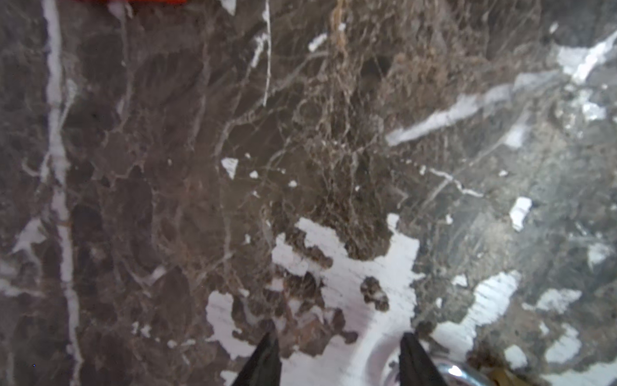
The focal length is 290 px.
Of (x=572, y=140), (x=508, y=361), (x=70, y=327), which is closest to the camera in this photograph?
(x=572, y=140)

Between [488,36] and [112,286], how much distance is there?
168mm

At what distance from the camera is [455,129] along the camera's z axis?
94 millimetres

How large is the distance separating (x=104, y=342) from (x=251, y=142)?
110 millimetres

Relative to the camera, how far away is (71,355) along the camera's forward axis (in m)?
0.15

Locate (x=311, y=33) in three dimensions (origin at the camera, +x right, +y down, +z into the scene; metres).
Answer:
(0.001, -0.049, 0.096)

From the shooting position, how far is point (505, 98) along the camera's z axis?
8.8 centimetres

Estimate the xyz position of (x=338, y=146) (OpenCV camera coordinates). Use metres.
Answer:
(0.011, -0.015, 0.102)

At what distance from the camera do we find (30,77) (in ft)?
0.39

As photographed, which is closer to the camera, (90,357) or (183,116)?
(183,116)

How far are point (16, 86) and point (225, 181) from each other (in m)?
0.09

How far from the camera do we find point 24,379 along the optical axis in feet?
0.51

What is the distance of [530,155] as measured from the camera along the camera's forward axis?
0.09 meters

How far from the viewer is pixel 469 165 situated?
9.5 cm

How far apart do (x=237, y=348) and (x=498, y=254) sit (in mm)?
109

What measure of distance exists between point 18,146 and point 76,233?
0.124 feet

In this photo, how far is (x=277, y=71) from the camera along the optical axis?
0.10 meters

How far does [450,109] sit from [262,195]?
0.07 metres

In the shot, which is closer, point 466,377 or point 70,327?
point 466,377

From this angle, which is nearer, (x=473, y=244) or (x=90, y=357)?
(x=473, y=244)

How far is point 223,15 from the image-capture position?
0.328 ft

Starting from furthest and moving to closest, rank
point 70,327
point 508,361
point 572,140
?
point 70,327 → point 508,361 → point 572,140

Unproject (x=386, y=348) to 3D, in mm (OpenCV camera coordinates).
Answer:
(31, 58, 117)
